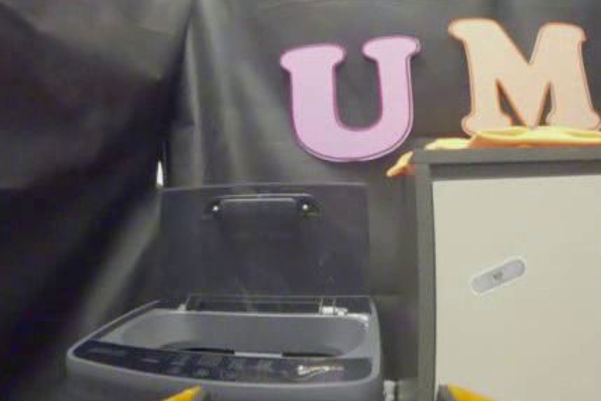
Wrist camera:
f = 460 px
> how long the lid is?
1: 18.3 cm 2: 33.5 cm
2: 33.5 cm
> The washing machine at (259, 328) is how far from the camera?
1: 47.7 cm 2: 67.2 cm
2: 67.2 cm
